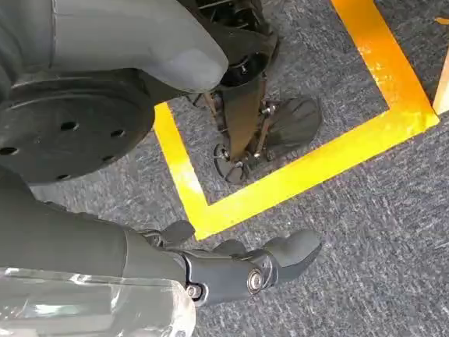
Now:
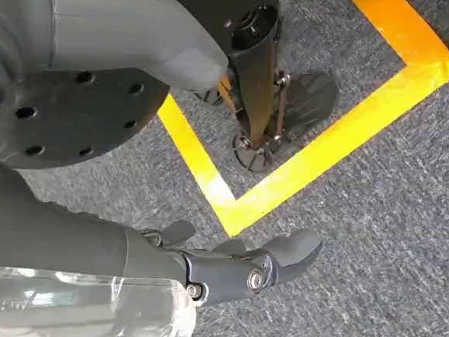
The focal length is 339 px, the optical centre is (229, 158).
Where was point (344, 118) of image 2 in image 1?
[324, 147]
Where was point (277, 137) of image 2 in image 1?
[256, 155]
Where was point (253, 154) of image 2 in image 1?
[231, 166]
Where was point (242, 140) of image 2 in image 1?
[222, 152]
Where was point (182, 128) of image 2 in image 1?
[167, 126]
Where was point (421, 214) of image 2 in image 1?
[378, 250]
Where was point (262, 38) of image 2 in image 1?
[250, 79]
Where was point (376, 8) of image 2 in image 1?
[370, 49]
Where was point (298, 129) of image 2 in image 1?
[279, 150]
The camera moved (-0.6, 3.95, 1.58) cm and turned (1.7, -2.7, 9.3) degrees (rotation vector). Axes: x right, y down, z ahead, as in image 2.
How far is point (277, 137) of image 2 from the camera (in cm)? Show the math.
Match in image 1: (256, 155)
Lens distortion: small
Without the rotation = (256, 155) rotated by (-1.7, 2.7, -9.3) degrees = (272, 159)
Disparity in y = 159 - 137 = 22 px
Pixels from centre = 159 - 158 = 1 px
Depth = (focal length * move down - pixels from centre * move ahead) / disparity = (339 * 3.95 - 1 * 1.58) / 22 = (1339.05 - 1.58) / 22 = 1337.47 / 22 = 60.8 cm
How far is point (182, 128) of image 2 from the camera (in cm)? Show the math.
Match in image 1: (167, 126)
Lens distortion: small
Without the rotation = (167, 126) rotated by (-1.7, 2.7, -9.3) degrees = (180, 145)
Disparity in y = 145 - 128 = 17 px
Pixels from centre = 145 - 158 = -13 px
Depth = (focal length * move down - pixels from centre * move ahead) / disparity = (339 * 3.95 - (-13) * 1.58) / 17 = (1339.05 - (-20.54)) / 17 = 1359.59 / 17 = 80.0 cm
